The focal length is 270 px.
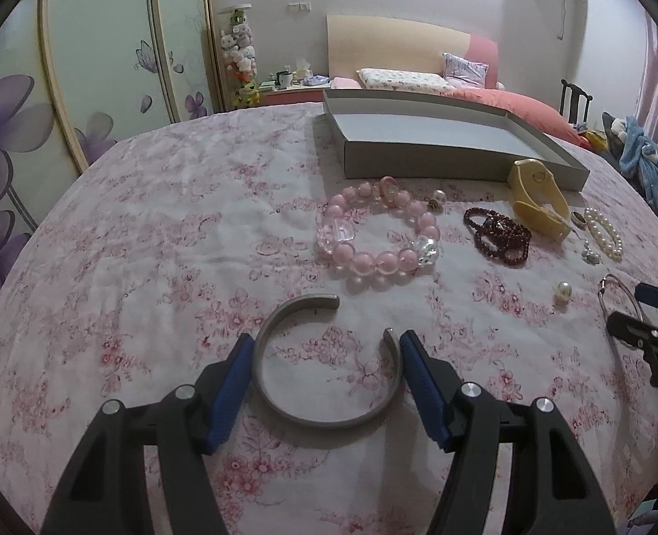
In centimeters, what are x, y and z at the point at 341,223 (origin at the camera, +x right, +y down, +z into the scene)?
(0.8, -2.8, 17.5)

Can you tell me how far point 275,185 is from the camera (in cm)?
21.4

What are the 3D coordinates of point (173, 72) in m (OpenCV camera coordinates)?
(-0.841, -1.059, 1.014)

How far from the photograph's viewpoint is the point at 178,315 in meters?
0.133

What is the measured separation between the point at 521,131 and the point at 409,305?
0.410 meters

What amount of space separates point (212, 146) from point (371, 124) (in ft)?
0.650

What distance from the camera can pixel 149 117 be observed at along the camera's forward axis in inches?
37.10

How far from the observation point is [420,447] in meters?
0.091

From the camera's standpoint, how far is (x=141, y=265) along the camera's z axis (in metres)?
0.158

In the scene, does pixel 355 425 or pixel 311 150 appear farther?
pixel 311 150

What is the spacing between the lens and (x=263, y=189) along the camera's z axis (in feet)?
0.692

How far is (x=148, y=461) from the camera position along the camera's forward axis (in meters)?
0.080

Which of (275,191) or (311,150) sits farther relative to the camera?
(311,150)

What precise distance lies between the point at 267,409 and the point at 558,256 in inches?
8.95

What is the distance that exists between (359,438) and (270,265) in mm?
105

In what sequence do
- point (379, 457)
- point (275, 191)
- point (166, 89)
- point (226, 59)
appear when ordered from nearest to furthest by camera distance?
point (379, 457) → point (275, 191) → point (166, 89) → point (226, 59)

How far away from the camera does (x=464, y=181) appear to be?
0.221 m

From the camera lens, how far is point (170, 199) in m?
0.211

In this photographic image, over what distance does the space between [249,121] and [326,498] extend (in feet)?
1.354

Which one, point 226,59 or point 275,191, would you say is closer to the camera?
point 275,191

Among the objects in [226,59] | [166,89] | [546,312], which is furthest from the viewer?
[226,59]

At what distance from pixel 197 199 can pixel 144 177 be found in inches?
4.62

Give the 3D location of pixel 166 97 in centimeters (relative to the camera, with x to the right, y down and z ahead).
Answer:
(-86.0, -90.8, 104.8)
